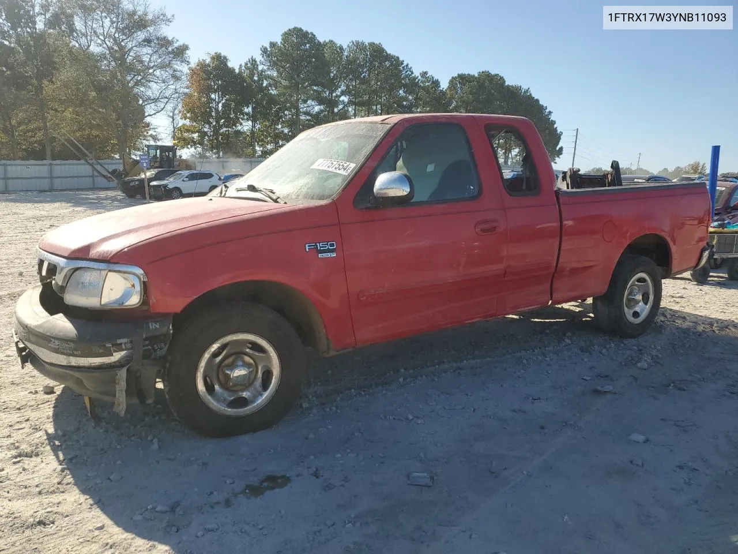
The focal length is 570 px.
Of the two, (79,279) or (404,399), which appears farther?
(404,399)

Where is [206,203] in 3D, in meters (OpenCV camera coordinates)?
(-1.14, -0.51, 4.00)

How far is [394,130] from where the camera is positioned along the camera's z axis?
4082 millimetres

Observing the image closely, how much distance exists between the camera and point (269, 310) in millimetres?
3557

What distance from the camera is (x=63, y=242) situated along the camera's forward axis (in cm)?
347

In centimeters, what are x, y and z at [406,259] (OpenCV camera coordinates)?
(26, -12, 391)

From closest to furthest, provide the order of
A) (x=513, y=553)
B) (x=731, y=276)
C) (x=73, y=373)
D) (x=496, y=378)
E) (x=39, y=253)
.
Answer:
(x=513, y=553), (x=73, y=373), (x=39, y=253), (x=496, y=378), (x=731, y=276)

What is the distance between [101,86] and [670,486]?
4487 cm

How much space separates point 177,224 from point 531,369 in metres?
3.07

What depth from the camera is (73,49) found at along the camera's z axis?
40156 millimetres

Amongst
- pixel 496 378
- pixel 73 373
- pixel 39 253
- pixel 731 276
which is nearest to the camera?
pixel 73 373

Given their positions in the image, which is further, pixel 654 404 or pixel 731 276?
pixel 731 276

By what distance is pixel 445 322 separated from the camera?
4.28m

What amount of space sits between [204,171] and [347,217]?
3028 centimetres

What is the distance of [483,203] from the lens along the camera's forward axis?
433 centimetres

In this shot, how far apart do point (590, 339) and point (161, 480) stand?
4183 mm

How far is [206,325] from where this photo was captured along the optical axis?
10.9ft

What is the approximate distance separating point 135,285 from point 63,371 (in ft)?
2.24

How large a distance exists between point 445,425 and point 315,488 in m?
1.08

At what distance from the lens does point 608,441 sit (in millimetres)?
3582

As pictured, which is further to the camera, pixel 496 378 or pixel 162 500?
pixel 496 378

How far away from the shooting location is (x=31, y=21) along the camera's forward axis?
46156mm

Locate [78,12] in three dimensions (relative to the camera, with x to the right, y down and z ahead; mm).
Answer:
(-21110, -19185, 41375)
